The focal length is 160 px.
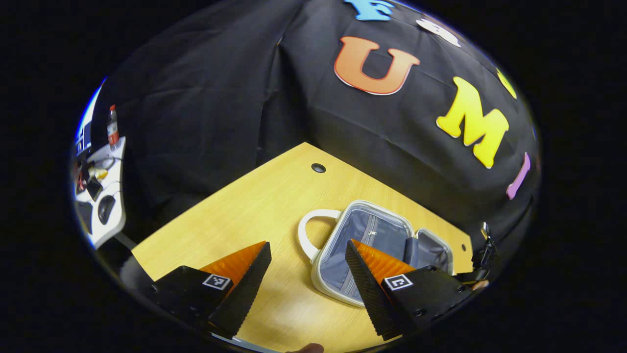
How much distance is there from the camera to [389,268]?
82mm

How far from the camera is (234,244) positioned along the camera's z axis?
207mm

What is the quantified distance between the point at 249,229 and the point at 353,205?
0.676 ft

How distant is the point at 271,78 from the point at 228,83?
18.1 centimetres

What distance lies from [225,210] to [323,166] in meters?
0.338

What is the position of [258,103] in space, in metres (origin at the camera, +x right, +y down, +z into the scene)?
(-0.208, -0.327, 0.506)

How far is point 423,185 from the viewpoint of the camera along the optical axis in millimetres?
483

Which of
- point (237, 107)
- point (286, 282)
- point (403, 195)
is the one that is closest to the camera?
point (286, 282)

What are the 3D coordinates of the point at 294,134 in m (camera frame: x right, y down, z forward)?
(-0.076, -0.210, 0.629)

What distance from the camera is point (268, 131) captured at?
0.629 m

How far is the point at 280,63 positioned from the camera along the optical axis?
1.442 ft

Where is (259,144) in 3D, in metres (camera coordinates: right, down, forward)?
(-0.238, -0.170, 0.651)

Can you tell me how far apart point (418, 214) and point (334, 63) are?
70.8cm

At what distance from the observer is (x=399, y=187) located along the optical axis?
53.5 centimetres

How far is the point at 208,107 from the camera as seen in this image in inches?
14.80

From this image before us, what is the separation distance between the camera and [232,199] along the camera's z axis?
28.0 cm

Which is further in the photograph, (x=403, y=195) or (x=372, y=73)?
(x=403, y=195)

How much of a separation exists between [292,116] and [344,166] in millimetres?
310

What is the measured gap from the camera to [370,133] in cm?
49.3

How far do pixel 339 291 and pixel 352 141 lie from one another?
1.679ft

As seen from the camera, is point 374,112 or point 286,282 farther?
point 374,112

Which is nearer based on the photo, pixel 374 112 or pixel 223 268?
pixel 223 268

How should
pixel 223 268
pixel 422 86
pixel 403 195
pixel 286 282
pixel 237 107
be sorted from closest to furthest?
pixel 223 268
pixel 286 282
pixel 422 86
pixel 237 107
pixel 403 195
